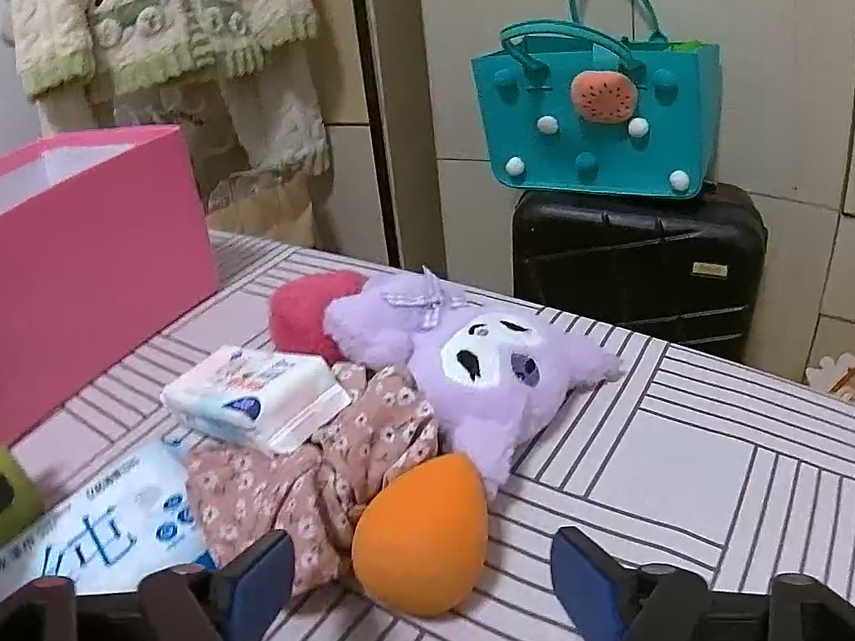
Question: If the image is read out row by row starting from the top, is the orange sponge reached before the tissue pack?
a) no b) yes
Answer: a)

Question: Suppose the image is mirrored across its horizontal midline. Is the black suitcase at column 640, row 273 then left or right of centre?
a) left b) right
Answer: b)

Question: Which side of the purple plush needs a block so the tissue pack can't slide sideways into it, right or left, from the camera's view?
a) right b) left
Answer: b)

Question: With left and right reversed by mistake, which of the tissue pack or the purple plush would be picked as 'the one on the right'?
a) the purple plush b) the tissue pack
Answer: b)

